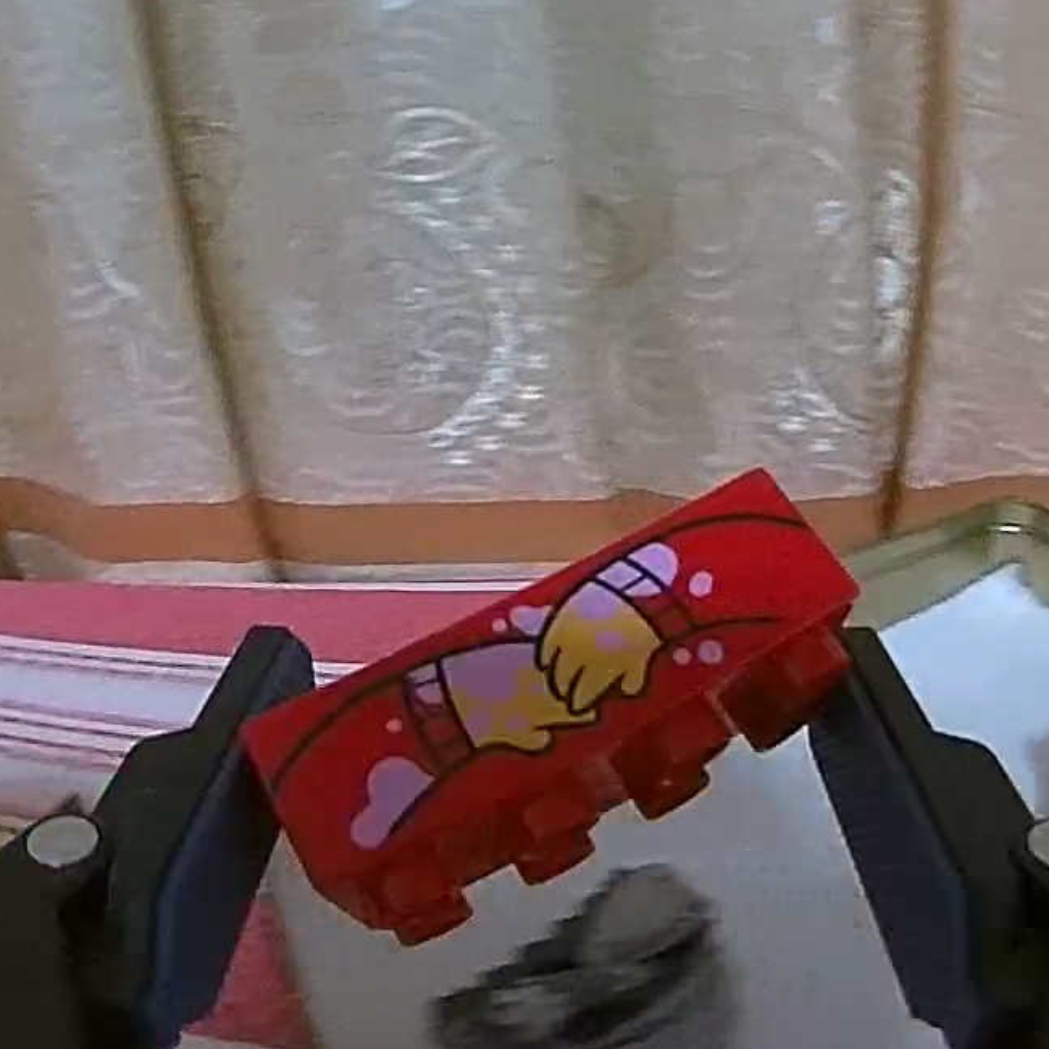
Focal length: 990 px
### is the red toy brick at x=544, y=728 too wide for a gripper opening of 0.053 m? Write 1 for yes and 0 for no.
0

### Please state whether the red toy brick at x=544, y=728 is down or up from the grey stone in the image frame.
up

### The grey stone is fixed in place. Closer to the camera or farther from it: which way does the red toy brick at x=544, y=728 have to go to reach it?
farther

